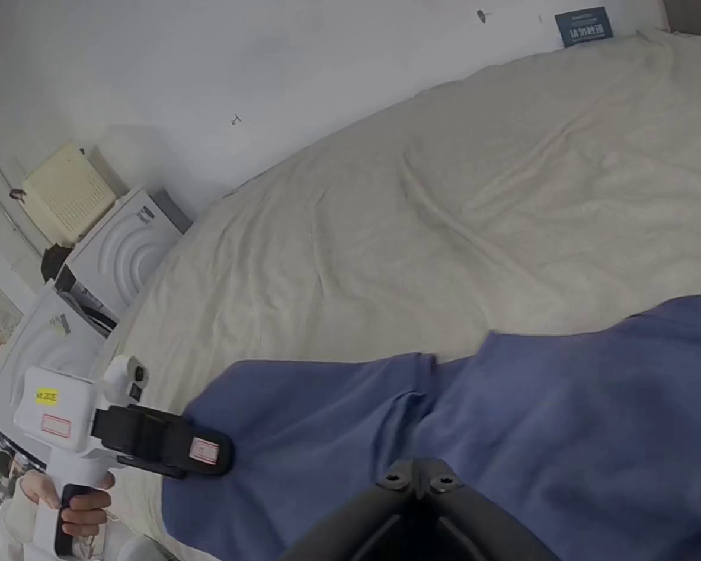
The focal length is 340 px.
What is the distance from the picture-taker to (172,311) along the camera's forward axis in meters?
0.693

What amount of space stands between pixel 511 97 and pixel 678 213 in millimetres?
452

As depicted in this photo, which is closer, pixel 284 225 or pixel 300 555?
pixel 300 555

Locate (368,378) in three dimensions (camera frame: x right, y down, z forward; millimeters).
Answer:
(11, 66, 221)

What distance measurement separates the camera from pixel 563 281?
211mm

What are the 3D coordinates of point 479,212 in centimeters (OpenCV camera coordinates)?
(13.0, -7.2, 32.4)

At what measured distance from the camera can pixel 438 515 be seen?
0.066 m

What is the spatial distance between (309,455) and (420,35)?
3.783 ft

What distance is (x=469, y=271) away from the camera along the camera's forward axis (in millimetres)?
275

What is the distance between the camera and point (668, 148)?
220mm

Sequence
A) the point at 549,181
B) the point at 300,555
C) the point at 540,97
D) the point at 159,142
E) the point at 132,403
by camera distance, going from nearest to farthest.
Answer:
the point at 300,555, the point at 132,403, the point at 549,181, the point at 540,97, the point at 159,142

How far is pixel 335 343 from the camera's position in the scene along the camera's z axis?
310 mm

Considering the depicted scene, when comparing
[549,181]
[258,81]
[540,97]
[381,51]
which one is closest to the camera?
[549,181]

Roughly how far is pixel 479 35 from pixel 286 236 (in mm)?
889

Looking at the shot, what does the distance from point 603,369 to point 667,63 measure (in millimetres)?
652

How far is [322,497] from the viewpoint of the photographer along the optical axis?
0.574 feet

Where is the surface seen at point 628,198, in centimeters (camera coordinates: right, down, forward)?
(23.6, -7.9, 21.9)

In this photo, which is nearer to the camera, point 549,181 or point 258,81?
point 549,181

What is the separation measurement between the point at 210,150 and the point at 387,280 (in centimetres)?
139.6

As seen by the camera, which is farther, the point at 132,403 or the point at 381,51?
the point at 381,51

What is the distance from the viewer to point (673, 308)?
13.5cm

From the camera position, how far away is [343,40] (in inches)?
37.82

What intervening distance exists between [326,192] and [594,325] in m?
0.521
